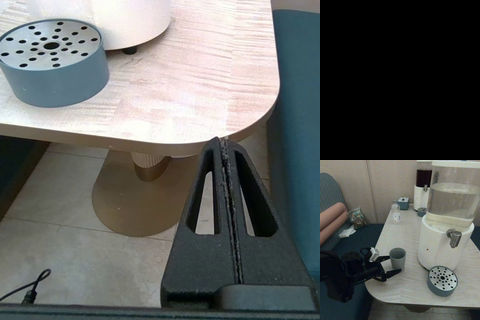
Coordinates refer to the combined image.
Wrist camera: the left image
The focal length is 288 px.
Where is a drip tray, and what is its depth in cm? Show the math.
Pixel: (51, 62)
Edge pixels: (3, 73), (104, 52)
Span in the image = sqrt((104 - 3)^2 + (73 - 52)^2) = 103 px
True span: about 11.2 cm
Distance = focal length * true span / span in the image = 288 * 11.2 / 103 = 31.3 cm
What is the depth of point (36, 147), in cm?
112.4
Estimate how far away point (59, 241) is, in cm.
95.8
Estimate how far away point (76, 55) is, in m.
0.326
